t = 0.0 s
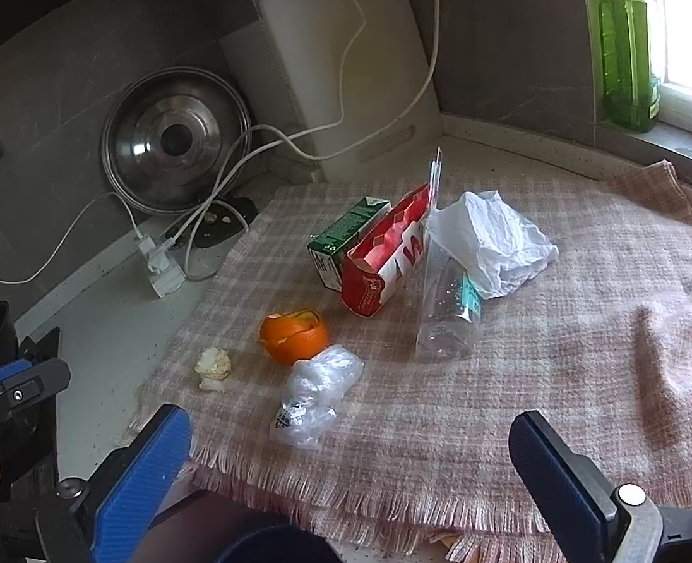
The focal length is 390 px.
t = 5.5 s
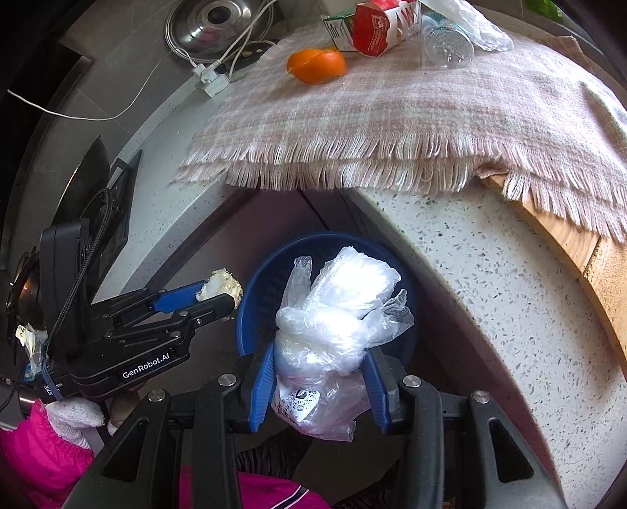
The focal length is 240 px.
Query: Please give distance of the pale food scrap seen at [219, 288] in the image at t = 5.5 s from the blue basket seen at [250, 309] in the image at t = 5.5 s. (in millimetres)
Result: 130 mm
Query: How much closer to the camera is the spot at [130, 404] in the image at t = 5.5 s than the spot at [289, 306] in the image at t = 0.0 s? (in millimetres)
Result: 321 mm
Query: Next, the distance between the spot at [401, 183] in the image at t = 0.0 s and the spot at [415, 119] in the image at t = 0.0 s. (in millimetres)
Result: 202 mm
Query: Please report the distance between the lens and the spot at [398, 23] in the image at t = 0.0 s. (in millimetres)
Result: 627 mm
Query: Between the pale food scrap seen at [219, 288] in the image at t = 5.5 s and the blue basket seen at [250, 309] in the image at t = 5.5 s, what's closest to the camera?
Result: the pale food scrap
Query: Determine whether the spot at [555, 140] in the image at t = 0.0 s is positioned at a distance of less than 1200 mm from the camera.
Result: yep
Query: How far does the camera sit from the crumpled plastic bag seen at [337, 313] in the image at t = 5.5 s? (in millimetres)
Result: 102 mm
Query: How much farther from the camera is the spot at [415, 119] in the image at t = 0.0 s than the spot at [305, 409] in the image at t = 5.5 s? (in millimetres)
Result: 604 mm
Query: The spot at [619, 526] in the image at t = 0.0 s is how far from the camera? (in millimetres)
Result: 53 mm
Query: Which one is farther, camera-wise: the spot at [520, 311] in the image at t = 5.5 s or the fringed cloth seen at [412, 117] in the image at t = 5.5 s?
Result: the fringed cloth seen at [412, 117] in the image at t = 5.5 s
